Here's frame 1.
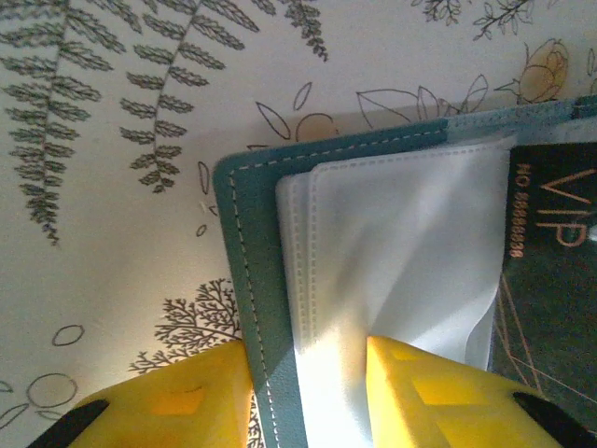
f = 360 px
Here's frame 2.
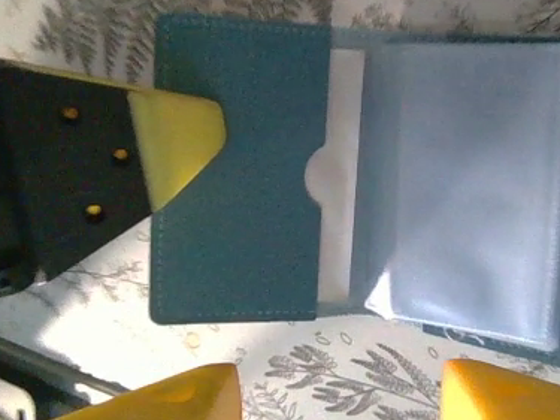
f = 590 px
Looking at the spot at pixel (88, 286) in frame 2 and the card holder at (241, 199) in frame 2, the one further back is the spot at pixel (88, 286) in frame 2.
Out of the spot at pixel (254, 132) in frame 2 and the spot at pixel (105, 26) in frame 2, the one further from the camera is the spot at pixel (105, 26) in frame 2.
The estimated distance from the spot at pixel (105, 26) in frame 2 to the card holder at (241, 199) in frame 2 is 118 mm.
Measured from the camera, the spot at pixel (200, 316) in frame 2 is 205 mm away.
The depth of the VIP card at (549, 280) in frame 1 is 92 mm.
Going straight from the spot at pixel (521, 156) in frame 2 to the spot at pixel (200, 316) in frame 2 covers 118 mm.
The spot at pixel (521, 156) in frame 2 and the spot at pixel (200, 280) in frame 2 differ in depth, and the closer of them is the spot at pixel (521, 156) in frame 2.
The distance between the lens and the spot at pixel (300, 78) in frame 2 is 195 mm.
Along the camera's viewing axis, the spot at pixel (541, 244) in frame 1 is 91 mm out.
